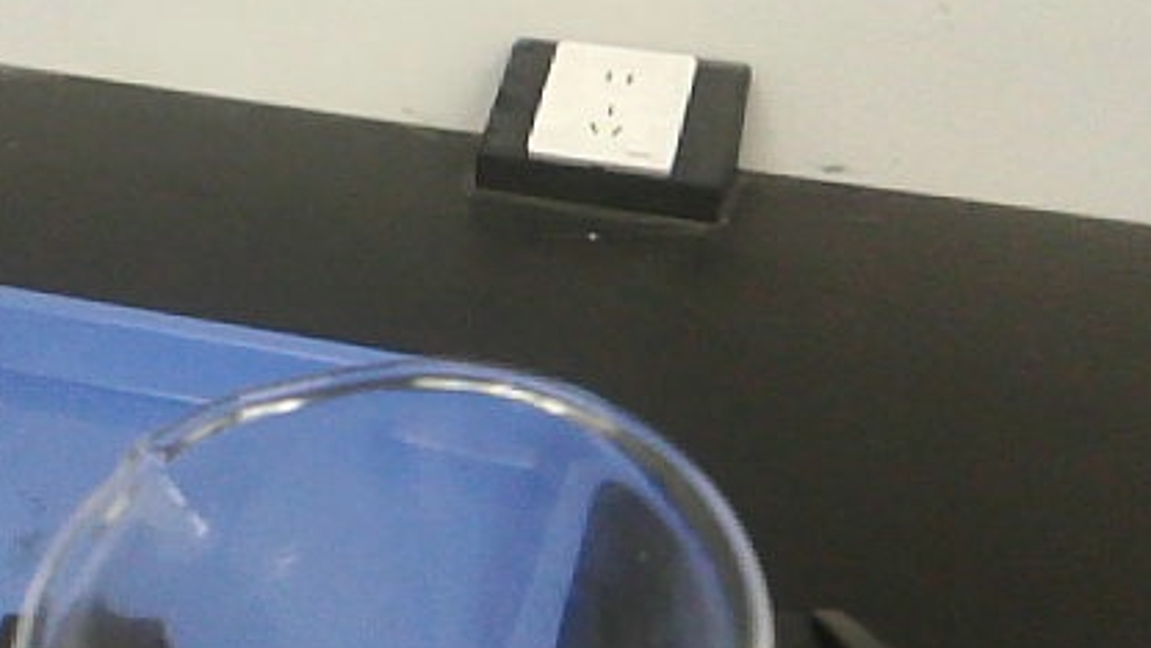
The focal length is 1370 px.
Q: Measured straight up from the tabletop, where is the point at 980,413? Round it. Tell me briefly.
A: The point at 980,413 is 0 cm above the tabletop.
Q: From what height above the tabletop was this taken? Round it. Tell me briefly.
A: The lens's height over the tabletop is 33 cm.
